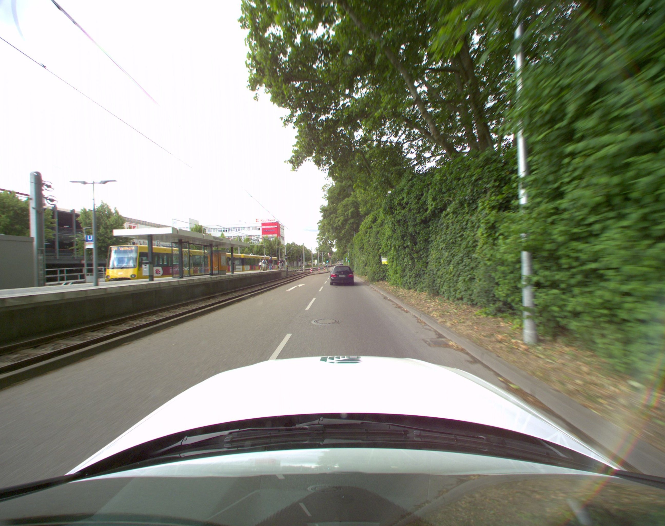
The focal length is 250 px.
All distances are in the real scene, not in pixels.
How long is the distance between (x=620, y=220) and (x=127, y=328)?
10356 millimetres

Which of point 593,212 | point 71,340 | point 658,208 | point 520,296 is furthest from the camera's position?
point 71,340

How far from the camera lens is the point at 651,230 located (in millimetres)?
2218

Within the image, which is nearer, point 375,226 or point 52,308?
point 52,308

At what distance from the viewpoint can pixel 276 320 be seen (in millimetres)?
6958

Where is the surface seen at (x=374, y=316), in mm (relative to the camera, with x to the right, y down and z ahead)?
(1091, 1581, 7322)

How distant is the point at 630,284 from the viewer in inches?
94.9

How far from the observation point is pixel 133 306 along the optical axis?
9.91 m

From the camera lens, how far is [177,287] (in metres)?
11.7

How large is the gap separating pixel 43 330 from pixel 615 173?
1198cm

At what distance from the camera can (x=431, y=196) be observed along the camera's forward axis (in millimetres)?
8243

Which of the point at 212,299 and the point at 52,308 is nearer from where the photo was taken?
the point at 52,308

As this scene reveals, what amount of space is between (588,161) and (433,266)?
21.9ft

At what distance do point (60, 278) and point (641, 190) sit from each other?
25.6 m

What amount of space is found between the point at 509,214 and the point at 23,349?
998cm

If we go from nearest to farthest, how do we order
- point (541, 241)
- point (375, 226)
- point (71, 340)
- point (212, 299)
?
point (541, 241)
point (71, 340)
point (212, 299)
point (375, 226)

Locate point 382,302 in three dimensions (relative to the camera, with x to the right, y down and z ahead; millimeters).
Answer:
(1796, 1607, 9868)

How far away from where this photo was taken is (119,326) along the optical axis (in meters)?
7.51

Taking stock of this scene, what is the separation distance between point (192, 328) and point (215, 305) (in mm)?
4679

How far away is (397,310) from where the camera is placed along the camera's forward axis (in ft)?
26.6

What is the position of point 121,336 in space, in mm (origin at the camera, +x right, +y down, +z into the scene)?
(-4410, 1519, 5095)

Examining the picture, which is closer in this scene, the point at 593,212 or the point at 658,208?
the point at 658,208

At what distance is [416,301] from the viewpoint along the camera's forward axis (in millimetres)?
8763
